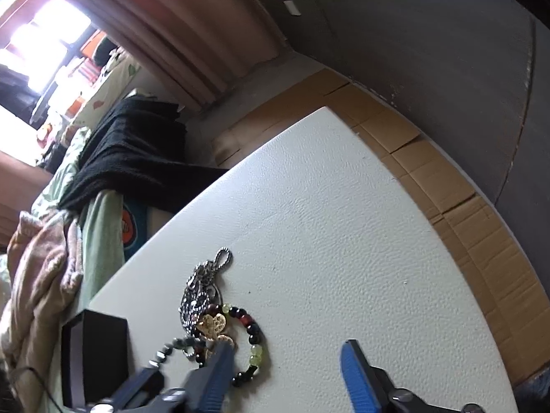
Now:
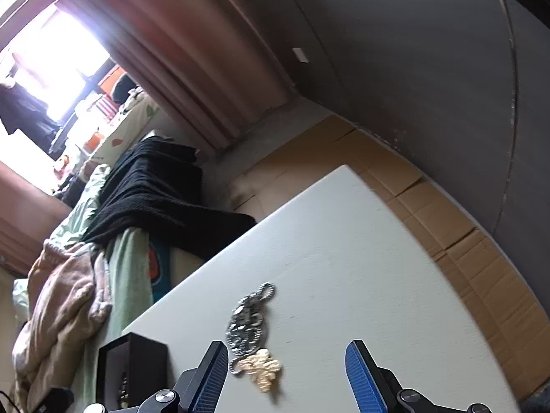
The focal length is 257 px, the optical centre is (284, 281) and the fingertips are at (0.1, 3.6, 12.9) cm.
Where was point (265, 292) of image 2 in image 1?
[222, 259]
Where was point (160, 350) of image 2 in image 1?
[119, 326]
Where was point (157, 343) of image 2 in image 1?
[116, 318]
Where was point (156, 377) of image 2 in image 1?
[116, 355]
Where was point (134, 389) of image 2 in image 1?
[89, 373]
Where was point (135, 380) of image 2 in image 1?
[91, 360]
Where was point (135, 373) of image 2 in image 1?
[90, 353]
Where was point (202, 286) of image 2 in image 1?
[161, 251]
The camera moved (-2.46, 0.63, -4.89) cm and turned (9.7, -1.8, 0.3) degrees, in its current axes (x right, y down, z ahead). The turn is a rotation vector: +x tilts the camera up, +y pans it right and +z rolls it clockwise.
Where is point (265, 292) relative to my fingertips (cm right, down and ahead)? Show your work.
In image 1: (222, 259)
Lens distortion: small
Without the rotation = (222, 259) rotated by (-9.7, 1.8, -0.3) degrees = (231, 303)
Disparity in x = 231 - 265 = -34 px
Pixels from centre = 231 - 284 = -53 px
Depth = (focal length * move right - pixels from centre * move ahead) / disparity = (257 * (-2.46) - (-53) * (-4.89)) / (-34) = (-632.22 - 259.17) / (-34) = -891.39 / (-34) = 26.2 cm
Right of the camera = (x - centre x) * depth / focal length = (265 - 284) * 26.2 / 257 = -1.9 cm
Down from the camera = (y - centre y) * depth / focal length = (292 - 281) * 26.2 / 257 = 1.1 cm
Offset = (right, down, depth) - fingertips = (-1.9, 1.1, 26.2) - (0.1, 3.6, 12.9) = (-2.0, -2.5, 13.3) cm
Would closing now pinch that exact spot? no
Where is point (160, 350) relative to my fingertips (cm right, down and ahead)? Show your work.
In image 1: (119, 326)
Lens distortion: too large to triangulate
Depth by eye: about 28.8 cm
Right of the camera: about -15.6 cm
Down from the camera: about 8.7 cm
Offset = (right, down, depth) - fingertips = (-15.6, 8.7, 28.8) - (0.1, 3.6, 12.9) = (-15.7, 5.1, 15.9) cm
Would closing now pinch that exact spot? no
